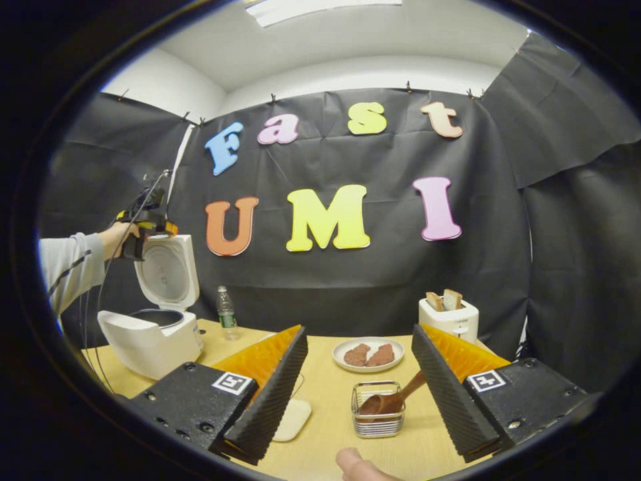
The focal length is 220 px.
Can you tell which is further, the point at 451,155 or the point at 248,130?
the point at 248,130

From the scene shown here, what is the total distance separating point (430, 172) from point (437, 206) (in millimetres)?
184

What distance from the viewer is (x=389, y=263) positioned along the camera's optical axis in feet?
2.57

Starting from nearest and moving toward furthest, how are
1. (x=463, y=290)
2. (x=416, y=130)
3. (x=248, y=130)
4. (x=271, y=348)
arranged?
(x=271, y=348) < (x=463, y=290) < (x=416, y=130) < (x=248, y=130)

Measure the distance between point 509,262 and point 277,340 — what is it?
3.104ft

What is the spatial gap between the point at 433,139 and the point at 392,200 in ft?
1.38

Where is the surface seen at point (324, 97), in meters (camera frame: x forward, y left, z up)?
(0.960, 0.023, 0.924)

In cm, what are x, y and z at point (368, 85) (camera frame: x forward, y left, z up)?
(94.4, -23.1, 106.8)

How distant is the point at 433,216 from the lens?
753 millimetres

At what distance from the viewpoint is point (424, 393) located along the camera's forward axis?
0.29m

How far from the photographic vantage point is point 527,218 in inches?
23.36

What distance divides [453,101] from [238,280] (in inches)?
61.60

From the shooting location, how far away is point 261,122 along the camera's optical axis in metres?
1.00

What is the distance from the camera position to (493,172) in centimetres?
68.3

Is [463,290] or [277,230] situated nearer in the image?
[463,290]

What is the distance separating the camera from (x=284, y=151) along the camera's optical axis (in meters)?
0.97

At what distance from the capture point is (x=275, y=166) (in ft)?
3.19

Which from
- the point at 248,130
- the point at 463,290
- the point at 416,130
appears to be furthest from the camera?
the point at 248,130

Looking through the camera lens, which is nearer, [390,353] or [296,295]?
[390,353]

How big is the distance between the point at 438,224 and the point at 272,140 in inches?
36.01

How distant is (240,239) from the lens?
3.092 feet

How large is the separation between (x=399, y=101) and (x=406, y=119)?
172mm

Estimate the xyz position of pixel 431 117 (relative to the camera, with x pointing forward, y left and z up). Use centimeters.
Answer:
(81.0, -53.2, 73.1)
